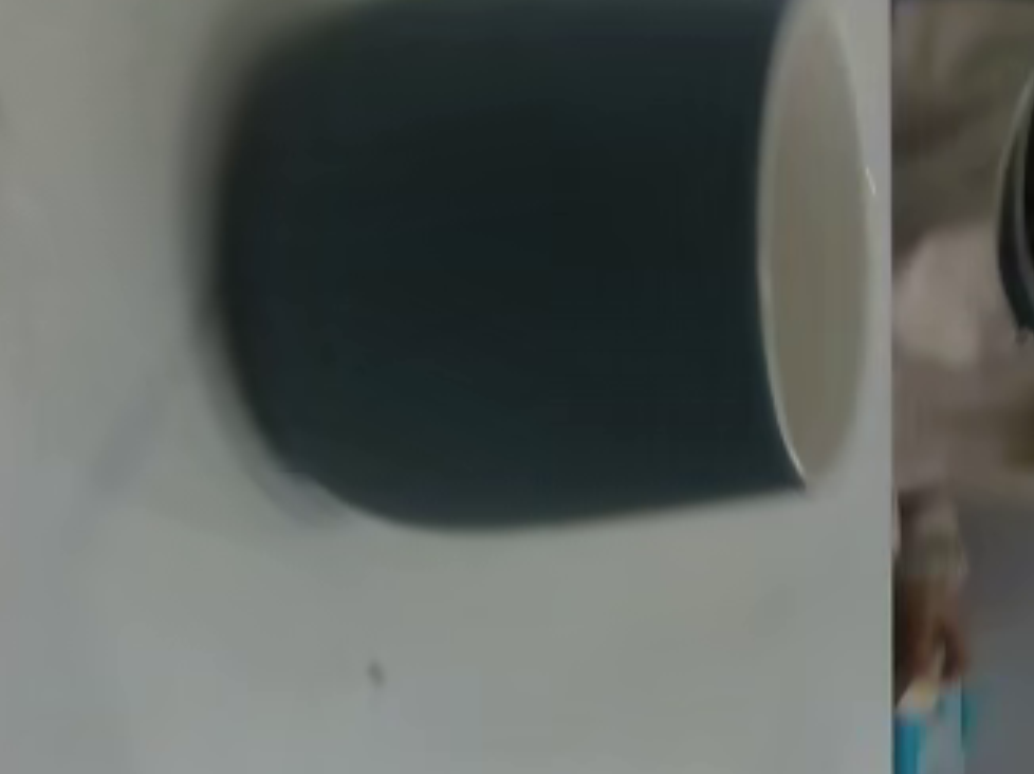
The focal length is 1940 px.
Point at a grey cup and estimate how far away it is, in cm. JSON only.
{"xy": [490, 245], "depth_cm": 28.3}
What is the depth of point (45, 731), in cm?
26.8
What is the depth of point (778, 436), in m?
0.284
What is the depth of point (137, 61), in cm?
28.4
